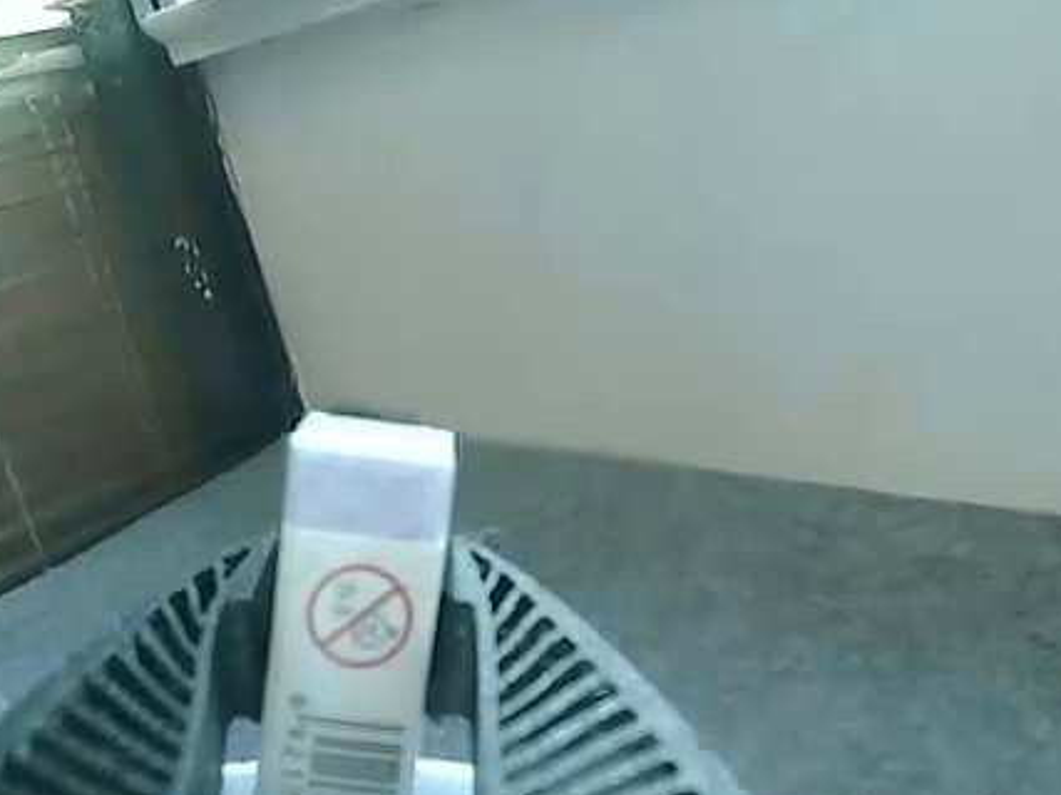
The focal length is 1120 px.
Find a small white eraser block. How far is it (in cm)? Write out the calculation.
Pixel: (354, 679)
Edge pixels: (267, 680), (425, 695)
Apparent size = √((425 - 267)² + (695 - 680)²) = 159 px
Real size ≈ 1.6 cm
Depth = focal length × real size / apparent size = 1120 × 1.6 / 159 = 11.3 cm
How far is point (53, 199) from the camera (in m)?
0.663
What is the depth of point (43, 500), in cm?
66.3
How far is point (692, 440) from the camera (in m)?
0.518
